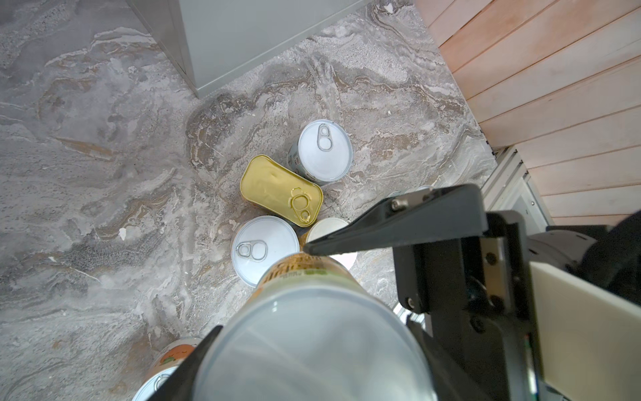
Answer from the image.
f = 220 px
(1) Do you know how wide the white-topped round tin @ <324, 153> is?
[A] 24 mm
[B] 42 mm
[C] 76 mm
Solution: C
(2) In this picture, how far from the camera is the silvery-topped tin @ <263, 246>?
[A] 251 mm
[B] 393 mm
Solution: A
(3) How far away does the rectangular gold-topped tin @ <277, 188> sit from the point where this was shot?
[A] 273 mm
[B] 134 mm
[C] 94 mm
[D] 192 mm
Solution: A
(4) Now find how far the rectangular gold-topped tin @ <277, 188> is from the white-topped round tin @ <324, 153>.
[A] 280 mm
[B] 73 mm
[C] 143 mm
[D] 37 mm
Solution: B
